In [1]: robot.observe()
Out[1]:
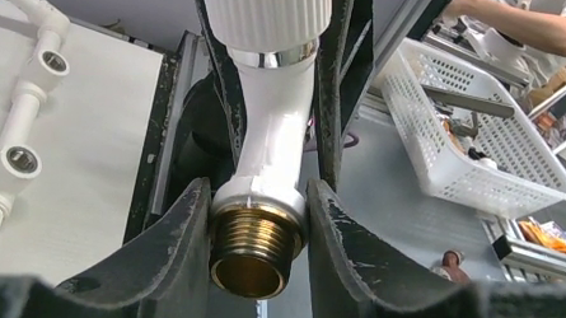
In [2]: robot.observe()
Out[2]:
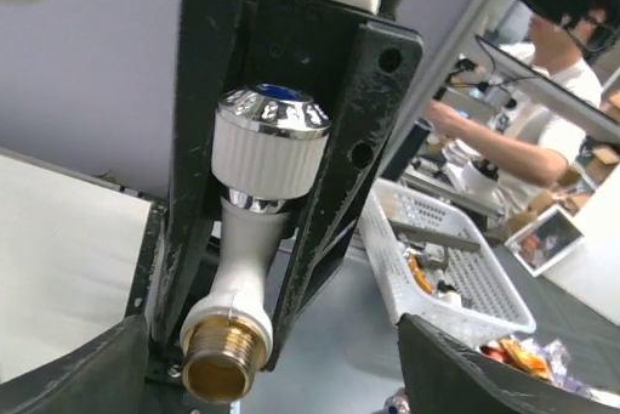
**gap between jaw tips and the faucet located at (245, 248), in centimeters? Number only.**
3.4

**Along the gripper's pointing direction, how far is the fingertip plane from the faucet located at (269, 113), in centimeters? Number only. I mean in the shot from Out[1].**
2.4

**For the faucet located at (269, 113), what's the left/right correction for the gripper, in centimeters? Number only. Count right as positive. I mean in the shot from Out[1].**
+0.2

